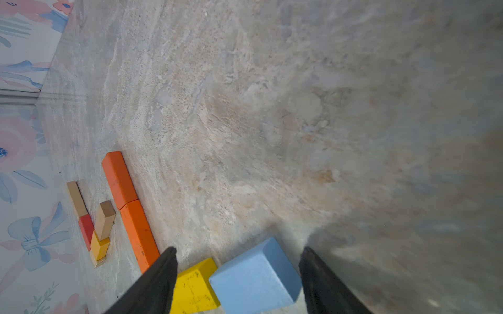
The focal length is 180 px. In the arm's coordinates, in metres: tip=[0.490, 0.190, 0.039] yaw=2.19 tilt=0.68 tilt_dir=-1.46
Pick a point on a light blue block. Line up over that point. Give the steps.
Light blue block: pixel (255, 277)
Spot straight below the gripper: (253, 245)
Error right in the picture ≈ 0.005 m
Error up in the picture ≈ -0.013 m
Picture right, in the arm's axes = (cos(yaw), sin(yaw)) = (cos(2.19), sin(2.19)) = (-0.580, 0.814)
Picture up, in the arm's axes = (-sin(yaw), cos(yaw)) = (-0.814, -0.580)
Move = error right · picture right + error up · picture up = 0.005 · (-0.580, 0.814) + (-0.013) · (-0.814, -0.580) = (0.008, 0.012) m
Target = tip + move = (0.490, 0.190) + (0.008, 0.012) = (0.498, 0.202) m
Distance to move = √(0.008² + 0.012²) = 0.014 m
Lined up before the move (within 0.02 m)? 0.014 < 0.02, so yes
